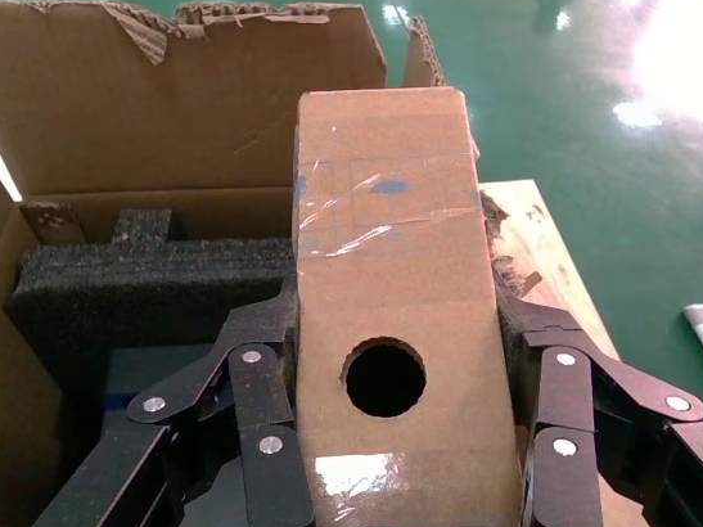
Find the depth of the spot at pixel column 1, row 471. 0.363 m.
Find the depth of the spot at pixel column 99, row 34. 0.340 m.
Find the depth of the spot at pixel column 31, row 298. 0.379 m.
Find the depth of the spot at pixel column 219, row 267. 0.386 m.
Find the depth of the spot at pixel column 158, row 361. 0.419 m.
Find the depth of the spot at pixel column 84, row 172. 0.413 m.
